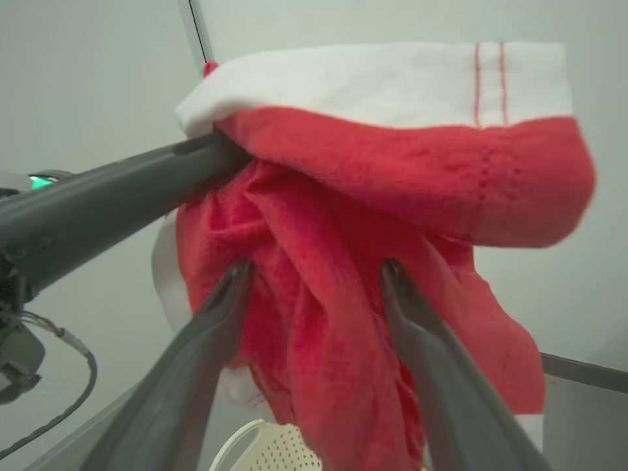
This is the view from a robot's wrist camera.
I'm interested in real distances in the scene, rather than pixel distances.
Prompt: Straight-line distance, the point at (19, 57) to the point at (70, 76)?
Response: Best guess: 7.4 cm.

Prompt: From this vantage point, how far off is the point at (195, 222)?
Response: 12.0 cm or so.

Prompt: Tell me the distance from the viewpoint to the point at (134, 132).
Response: The point at (134, 132) sits about 68.4 cm away.

Prompt: What's the z-distance of the point at (280, 449) from the camera?
Response: It's 50.1 cm away.

Prompt: Which is nearer to us in this shot, the point at (120, 269) or the point at (19, 57)?
Response: It looks like the point at (19, 57) is nearer.

Prompt: distance the point at (120, 269) and the point at (195, 222)
Response: 66.3 cm

Prompt: Give me the direct distance from the point at (121, 309) to the point at (280, 449).
Response: Looks like 43.8 cm.

Prompt: the depth at the point at (121, 309)?
Response: 67.6 cm, roughly.

